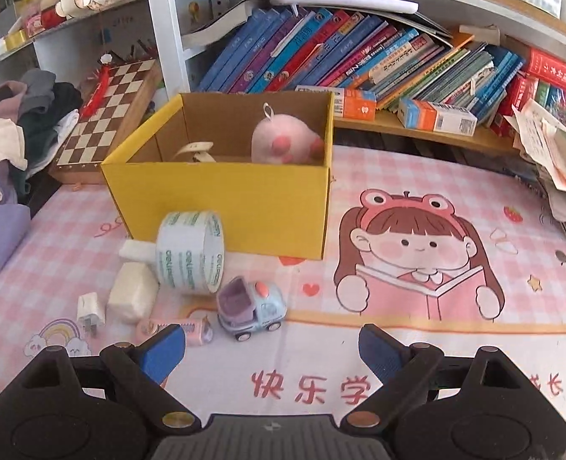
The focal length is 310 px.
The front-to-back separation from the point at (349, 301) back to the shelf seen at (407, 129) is 8 inches.
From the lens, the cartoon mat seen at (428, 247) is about 14 inches away.
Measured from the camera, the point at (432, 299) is 12 inches away.
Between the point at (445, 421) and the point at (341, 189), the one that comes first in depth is the point at (445, 421).
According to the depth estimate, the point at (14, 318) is 11 inches from the camera.
